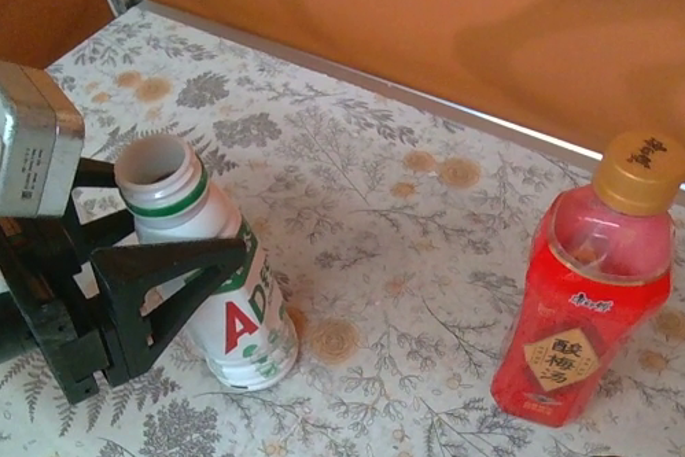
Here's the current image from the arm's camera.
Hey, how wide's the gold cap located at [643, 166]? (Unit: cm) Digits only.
2.8
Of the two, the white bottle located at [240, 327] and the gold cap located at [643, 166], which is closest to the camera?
gold cap
